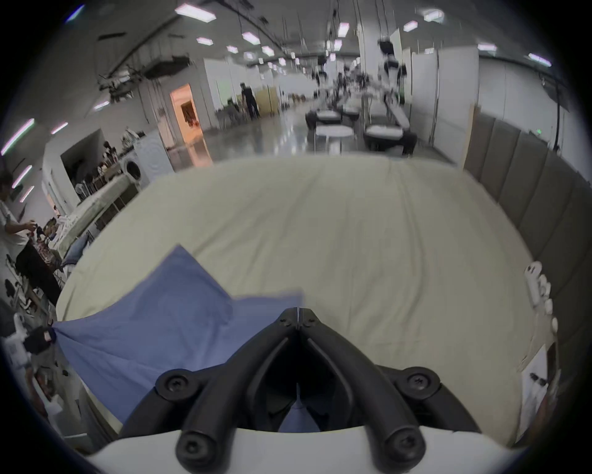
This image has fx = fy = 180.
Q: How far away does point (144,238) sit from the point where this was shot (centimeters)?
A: Looks like 46 cm.
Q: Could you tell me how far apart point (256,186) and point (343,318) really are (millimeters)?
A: Approximately 493 mm.
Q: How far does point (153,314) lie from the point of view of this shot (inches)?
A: I'd estimate 10 in.
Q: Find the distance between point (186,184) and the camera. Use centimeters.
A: The depth is 73 cm.
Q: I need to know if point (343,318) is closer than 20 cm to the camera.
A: no
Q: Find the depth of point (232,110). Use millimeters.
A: Close to 4920 mm.
